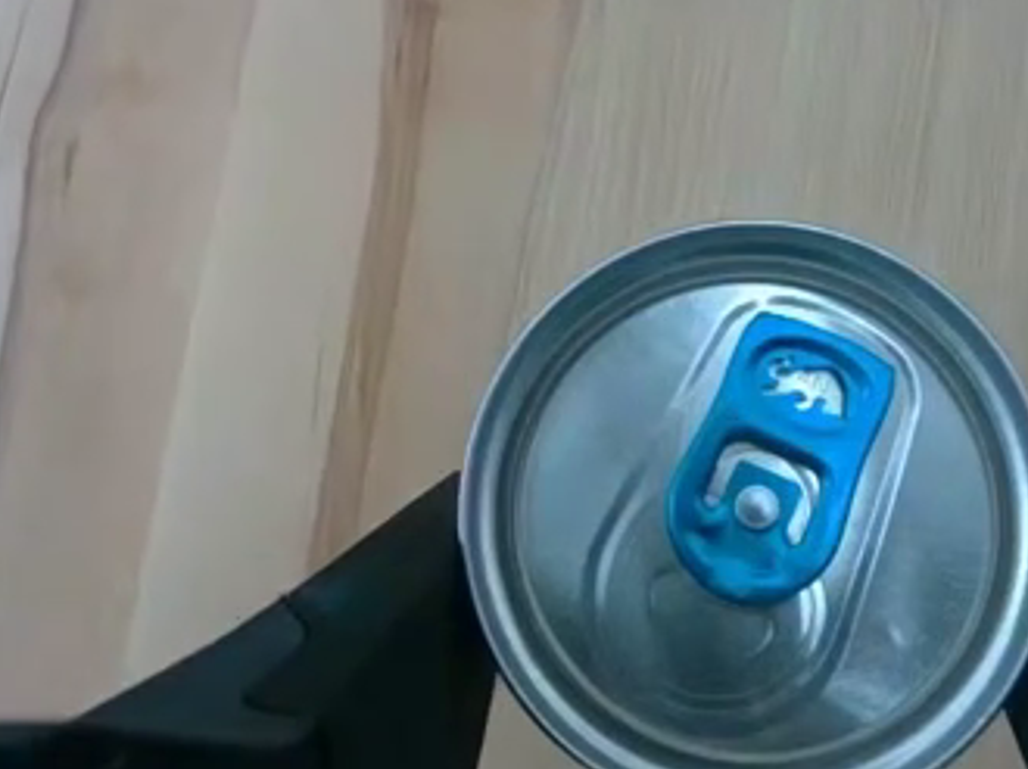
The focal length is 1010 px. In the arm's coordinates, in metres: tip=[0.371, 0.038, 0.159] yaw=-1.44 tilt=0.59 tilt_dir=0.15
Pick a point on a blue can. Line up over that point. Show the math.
Blue can: at (755, 515)
Spot straight below the gripper: (740, 517)
Gap right in the image ≈ 0.000 m
Gap up in the image ≈ -0.002 m
Image right, in the arm's axes = (cos(yaw), sin(yaw)) = (cos(-1.44), sin(-1.44)) = (0.130, -0.991)
Image up, in the arm's axes = (-sin(yaw), cos(yaw)) = (0.991, 0.130)
Move = gap right * image right + gap up * image up = 0.000 * (0.130, -0.991) + (-0.002) * (0.991, 0.130) = (-0.002, 0.000) m
New position = tip + move = (0.371, 0.038) + (-0.002, 0.000) = (0.369, 0.038) m
Distance to move = sqrt((-0.002)^2 + 0.000^2) = 0.002 m
Lined up already (within 0.02 m)? 0.002 < 0.02, so yes
